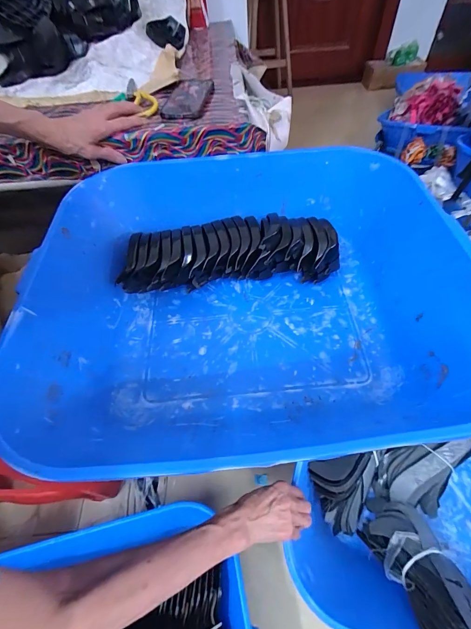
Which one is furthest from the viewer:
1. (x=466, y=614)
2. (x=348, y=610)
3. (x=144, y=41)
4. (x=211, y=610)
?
(x=144, y=41)

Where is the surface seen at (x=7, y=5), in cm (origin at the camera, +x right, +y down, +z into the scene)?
(-59.7, -81.2, 78.7)

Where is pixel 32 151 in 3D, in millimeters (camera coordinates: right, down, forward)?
(-373, -302, 558)

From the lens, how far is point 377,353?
489 mm

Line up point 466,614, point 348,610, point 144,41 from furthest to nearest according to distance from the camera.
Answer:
1. point 144,41
2. point 348,610
3. point 466,614

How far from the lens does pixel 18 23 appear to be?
77.9cm

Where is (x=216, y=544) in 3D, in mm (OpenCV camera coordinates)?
(-24, 303, 404)

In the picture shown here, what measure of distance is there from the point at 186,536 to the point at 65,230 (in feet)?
1.589

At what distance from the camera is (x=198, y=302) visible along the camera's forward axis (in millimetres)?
575

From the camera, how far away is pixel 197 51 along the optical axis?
0.824 meters

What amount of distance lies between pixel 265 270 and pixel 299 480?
1.262 feet

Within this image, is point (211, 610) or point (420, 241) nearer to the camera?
point (420, 241)

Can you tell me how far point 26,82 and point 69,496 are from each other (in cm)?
99.6

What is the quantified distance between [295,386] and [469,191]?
1258 mm

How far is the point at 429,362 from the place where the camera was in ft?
1.359

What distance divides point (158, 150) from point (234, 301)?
31.6cm

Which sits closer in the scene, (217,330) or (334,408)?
(334,408)

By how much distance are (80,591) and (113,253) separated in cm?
48.0

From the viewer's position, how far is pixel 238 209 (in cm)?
62.1

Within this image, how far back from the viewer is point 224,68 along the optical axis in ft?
2.318

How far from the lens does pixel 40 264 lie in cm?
44.6

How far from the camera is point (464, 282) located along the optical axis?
391mm

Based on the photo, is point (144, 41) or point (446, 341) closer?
point (446, 341)
